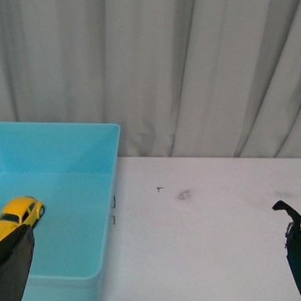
Can you tell me the distance from the gripper's fingers to the yellow beetle toy at x=16, y=217? Answer in a sentence.
From the fingertips, the distance to the yellow beetle toy at x=16, y=217 comes to 34.4 cm.

